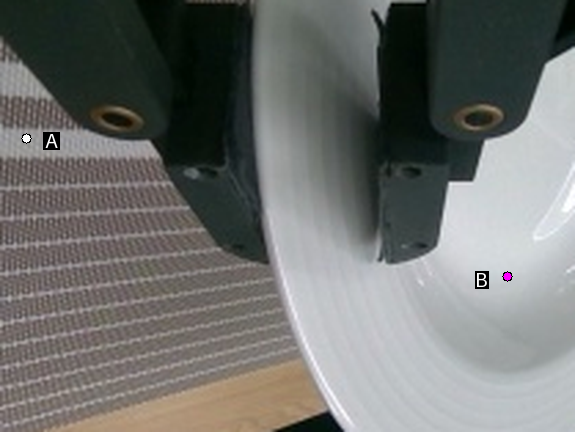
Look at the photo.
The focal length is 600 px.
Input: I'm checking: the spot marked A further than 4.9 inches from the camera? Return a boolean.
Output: true
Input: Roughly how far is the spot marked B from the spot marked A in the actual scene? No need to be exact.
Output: 7 inches
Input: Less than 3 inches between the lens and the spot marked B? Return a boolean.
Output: false
